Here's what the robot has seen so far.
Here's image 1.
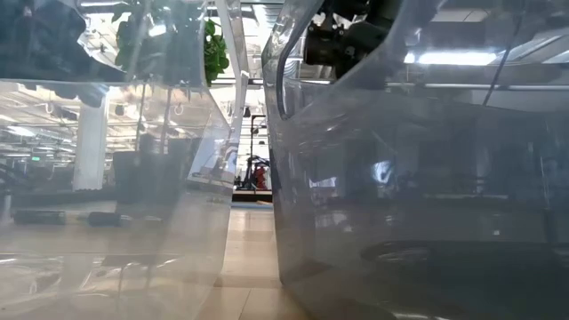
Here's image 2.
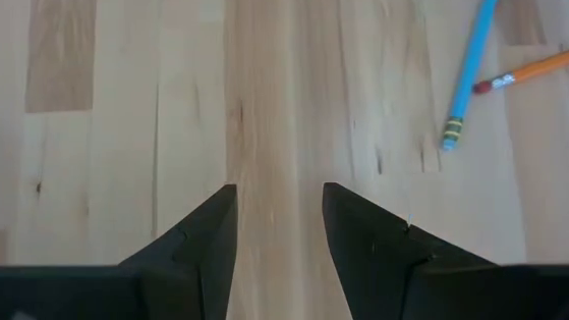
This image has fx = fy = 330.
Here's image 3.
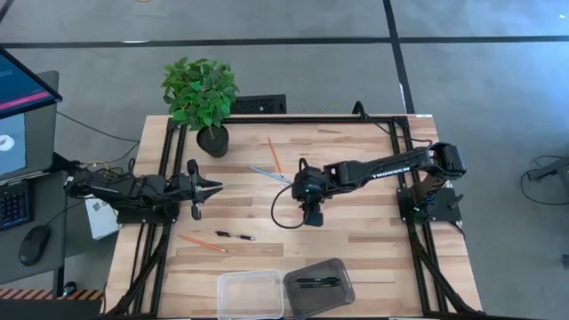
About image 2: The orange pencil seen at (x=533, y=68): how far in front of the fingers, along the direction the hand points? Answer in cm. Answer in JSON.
{"value_cm": 10.8}
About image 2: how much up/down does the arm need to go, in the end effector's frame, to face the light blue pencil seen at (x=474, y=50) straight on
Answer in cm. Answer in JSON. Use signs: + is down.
{"down_cm": -3.5}
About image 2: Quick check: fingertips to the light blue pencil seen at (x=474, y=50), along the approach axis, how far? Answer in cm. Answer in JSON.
{"value_cm": 11.6}
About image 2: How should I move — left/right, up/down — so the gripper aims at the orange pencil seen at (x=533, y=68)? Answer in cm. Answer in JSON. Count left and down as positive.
{"left_cm": -16.4, "down_cm": -2.5}
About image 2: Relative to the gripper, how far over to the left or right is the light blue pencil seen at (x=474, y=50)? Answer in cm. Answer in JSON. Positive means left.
{"left_cm": -13.0}
